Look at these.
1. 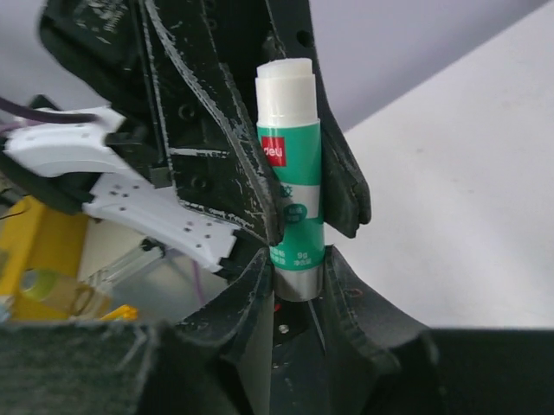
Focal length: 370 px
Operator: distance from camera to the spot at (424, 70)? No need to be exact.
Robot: Around 775 mm
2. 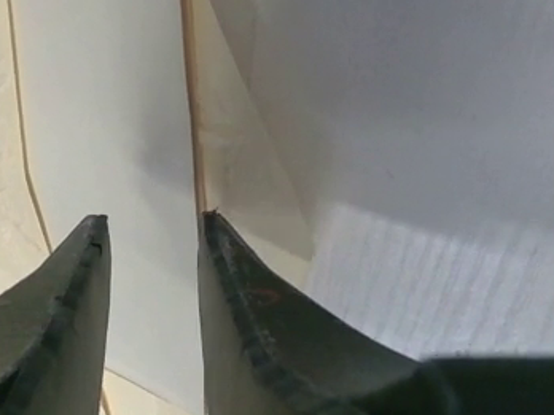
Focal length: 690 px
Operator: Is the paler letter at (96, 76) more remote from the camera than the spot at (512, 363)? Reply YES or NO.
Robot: YES
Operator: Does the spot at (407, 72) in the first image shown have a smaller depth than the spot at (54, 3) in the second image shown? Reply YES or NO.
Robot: NO
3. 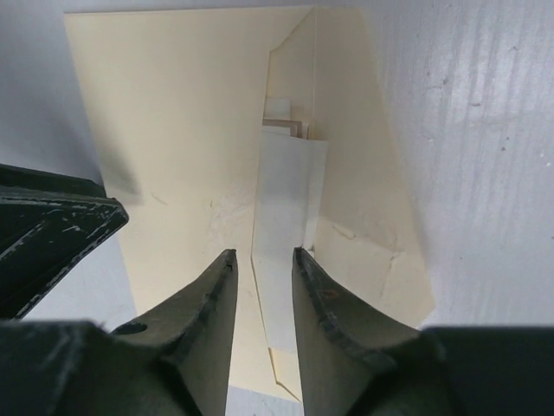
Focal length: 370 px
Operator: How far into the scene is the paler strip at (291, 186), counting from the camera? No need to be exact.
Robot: Around 167 mm
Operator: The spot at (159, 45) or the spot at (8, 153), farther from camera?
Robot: The spot at (8, 153)
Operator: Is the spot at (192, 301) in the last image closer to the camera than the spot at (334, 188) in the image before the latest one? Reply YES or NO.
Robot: YES
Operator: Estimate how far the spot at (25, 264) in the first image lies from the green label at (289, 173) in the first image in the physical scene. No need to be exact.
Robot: Around 2783 mm
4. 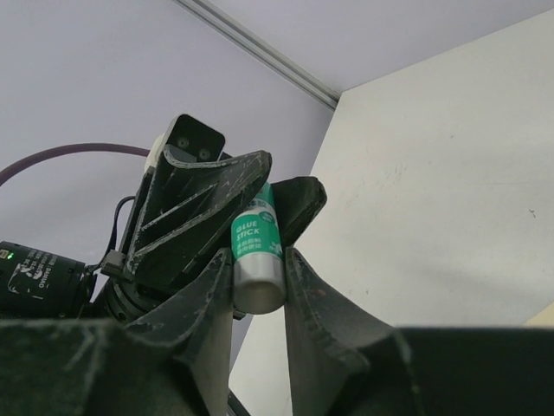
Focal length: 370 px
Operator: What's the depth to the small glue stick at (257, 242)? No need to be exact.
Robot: Around 141 mm
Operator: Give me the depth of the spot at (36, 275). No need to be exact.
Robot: Around 217 mm
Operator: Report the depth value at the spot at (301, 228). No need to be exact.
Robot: Around 168 mm
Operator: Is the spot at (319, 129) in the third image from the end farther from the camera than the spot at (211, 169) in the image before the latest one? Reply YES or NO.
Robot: NO
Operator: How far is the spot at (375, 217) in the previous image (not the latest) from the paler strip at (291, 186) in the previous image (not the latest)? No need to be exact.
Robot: Around 39 mm
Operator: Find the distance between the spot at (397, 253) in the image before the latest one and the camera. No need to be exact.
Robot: Around 168 mm
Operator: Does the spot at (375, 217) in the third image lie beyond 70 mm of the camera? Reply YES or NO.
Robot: YES
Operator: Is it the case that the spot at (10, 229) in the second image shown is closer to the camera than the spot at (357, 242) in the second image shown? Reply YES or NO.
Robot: NO
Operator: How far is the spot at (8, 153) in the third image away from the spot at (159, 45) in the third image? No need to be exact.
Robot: Around 124 mm
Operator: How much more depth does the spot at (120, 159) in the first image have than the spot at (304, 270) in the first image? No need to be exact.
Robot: Around 208 mm
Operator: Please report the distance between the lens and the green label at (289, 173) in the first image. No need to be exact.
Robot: Around 115 mm
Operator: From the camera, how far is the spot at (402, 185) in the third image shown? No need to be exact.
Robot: Around 154 mm
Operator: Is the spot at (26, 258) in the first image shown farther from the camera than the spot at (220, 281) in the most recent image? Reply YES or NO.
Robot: YES
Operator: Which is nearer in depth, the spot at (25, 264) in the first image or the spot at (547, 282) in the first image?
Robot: The spot at (547, 282) in the first image
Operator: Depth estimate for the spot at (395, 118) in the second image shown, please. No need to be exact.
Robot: Around 142 mm
